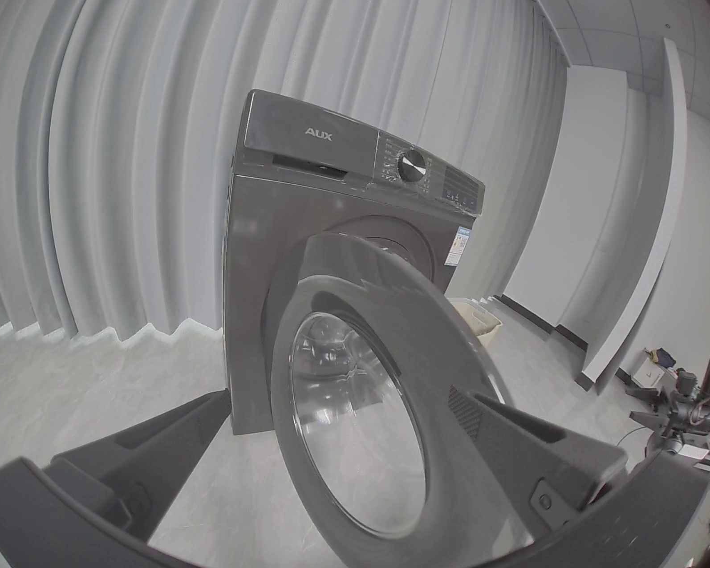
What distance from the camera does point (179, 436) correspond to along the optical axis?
0.05 metres

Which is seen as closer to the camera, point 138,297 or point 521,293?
point 138,297

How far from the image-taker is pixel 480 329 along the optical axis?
3.640 ft

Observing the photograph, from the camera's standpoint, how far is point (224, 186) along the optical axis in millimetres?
665

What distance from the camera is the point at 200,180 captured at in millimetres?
632

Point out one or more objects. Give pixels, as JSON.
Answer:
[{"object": "open door", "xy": [371, 416]}]

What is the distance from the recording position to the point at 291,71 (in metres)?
0.57

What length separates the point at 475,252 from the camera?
1.71 m

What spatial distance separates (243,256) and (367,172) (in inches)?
9.79

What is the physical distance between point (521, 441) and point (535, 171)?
253.0 cm

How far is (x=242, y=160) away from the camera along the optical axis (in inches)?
10.81

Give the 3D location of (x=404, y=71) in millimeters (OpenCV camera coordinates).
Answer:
(235, -904, 759)

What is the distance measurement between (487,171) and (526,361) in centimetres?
135.9

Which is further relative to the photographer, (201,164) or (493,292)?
(493,292)

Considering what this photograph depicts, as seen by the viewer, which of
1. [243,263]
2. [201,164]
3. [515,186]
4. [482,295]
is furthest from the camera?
[482,295]

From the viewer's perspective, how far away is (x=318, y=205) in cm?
36.3

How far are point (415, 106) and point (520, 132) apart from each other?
3.730 feet

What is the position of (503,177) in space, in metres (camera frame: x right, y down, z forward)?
(1.113, -0.771, 1.465)
